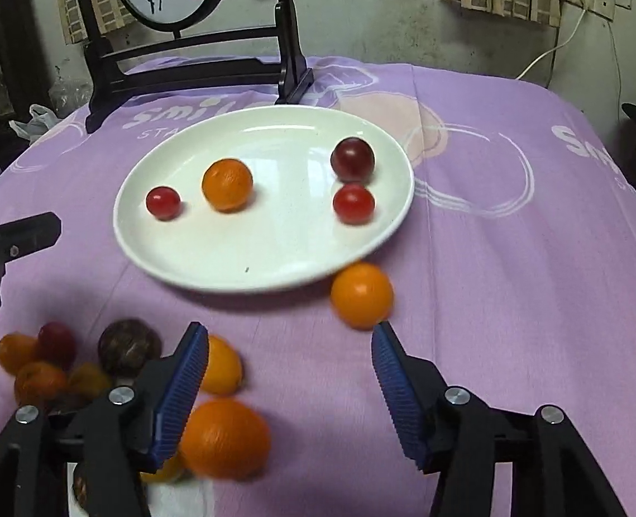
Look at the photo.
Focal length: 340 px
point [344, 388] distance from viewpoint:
188 millimeters
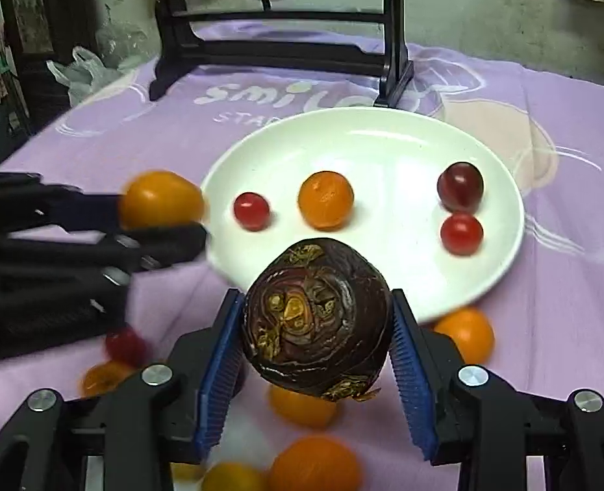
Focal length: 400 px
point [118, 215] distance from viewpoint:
176 millimeters
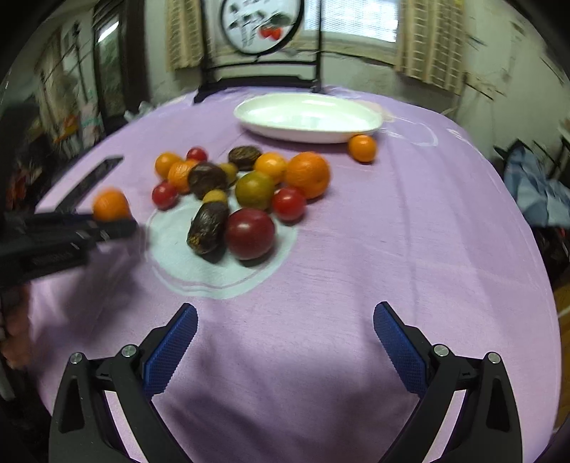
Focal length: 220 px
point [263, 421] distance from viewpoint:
95 millimeters
